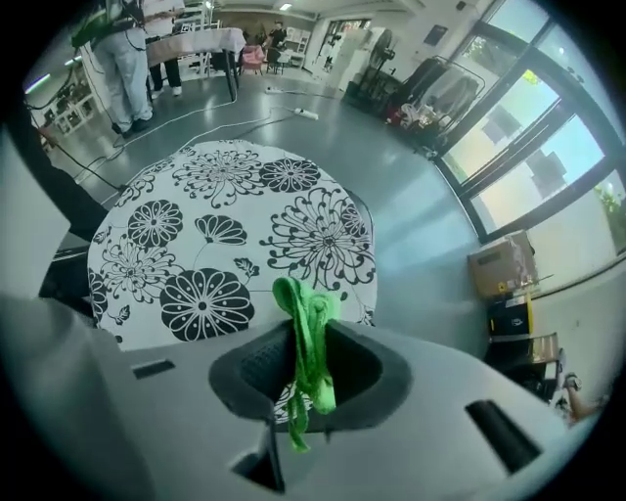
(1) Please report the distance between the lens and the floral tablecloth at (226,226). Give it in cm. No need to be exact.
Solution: ~16 centimeters
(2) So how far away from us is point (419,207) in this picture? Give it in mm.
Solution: ~1074 millimeters
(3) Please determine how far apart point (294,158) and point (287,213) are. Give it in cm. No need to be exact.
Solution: ~12 centimeters
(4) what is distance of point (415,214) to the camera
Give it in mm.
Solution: ~1014 millimeters
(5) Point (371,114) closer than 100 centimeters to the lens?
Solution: nope
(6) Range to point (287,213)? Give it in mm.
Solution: ~190 millimeters
